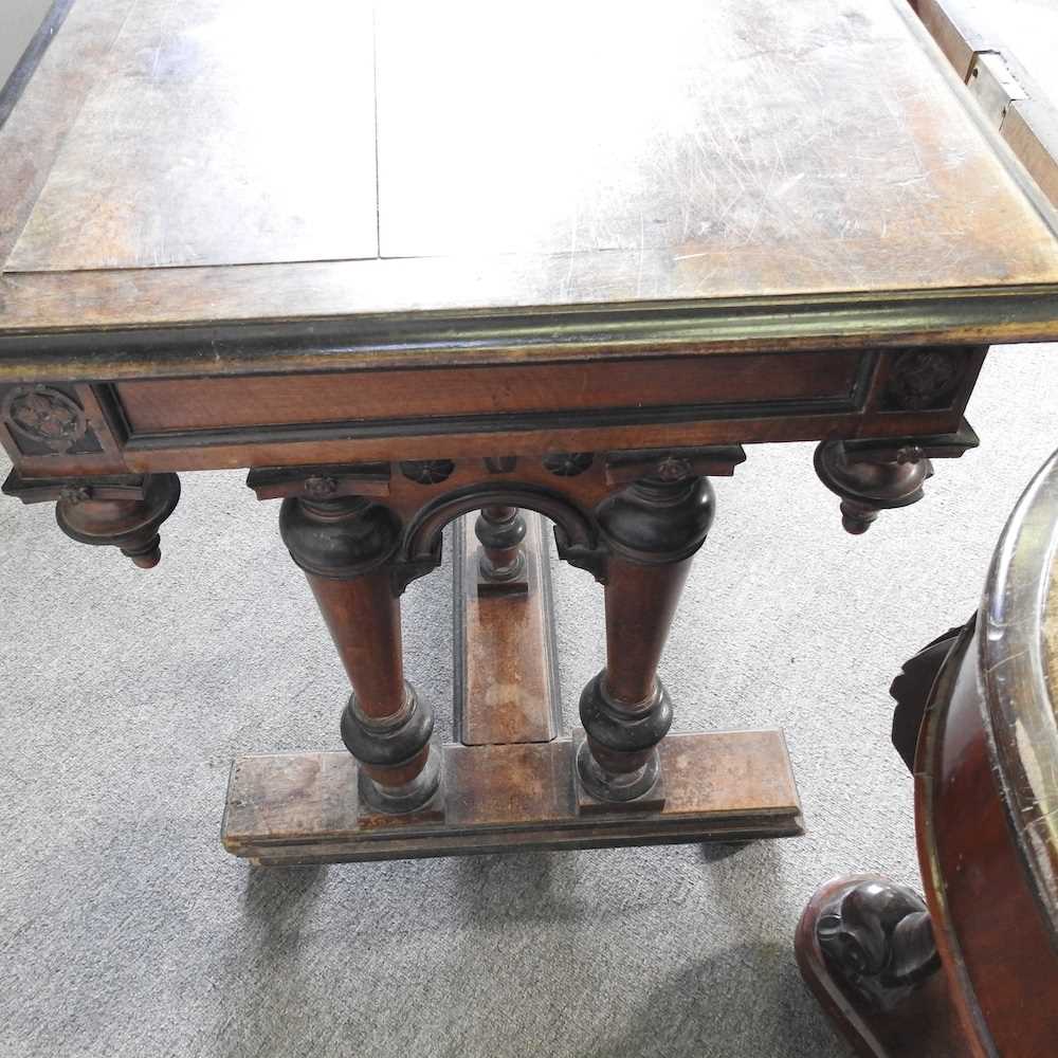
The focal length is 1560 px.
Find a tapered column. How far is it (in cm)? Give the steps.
Pixel: (640, 631)
Opposite edges: (608, 799), (666, 478)
Apparent size = sqrt((666 - 608)^2 + (799 - 478)^2) = 326 px
Actual size: about 33.0 cm
Depth = focal length * actual size / apparent size = 1560 * 33.0 / 326 = 157.9 cm
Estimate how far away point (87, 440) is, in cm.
127.2
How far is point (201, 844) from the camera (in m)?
1.885
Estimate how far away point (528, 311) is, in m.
1.181
